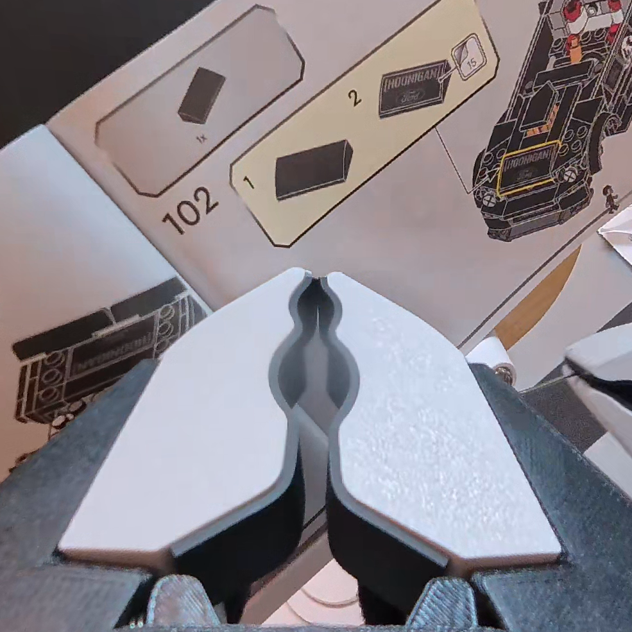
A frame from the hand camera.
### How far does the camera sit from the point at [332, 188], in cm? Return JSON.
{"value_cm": 13.2}

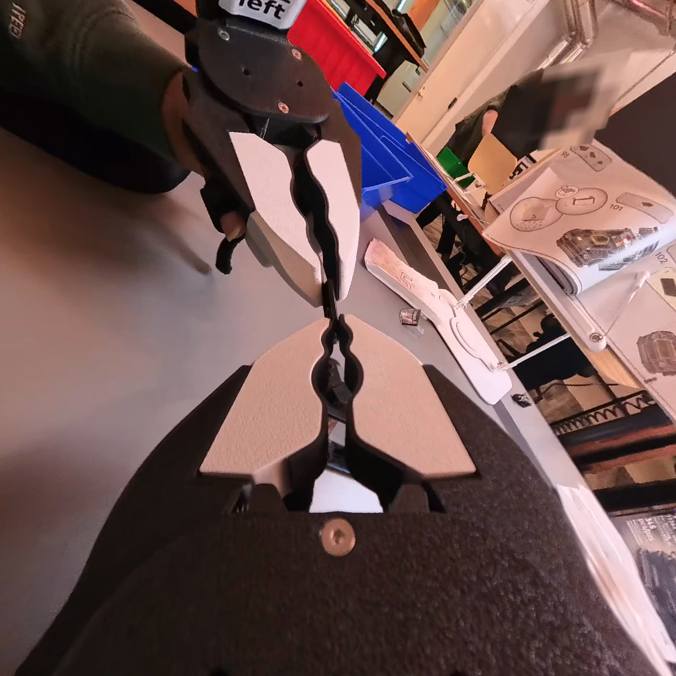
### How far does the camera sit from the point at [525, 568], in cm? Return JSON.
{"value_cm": 4.6}

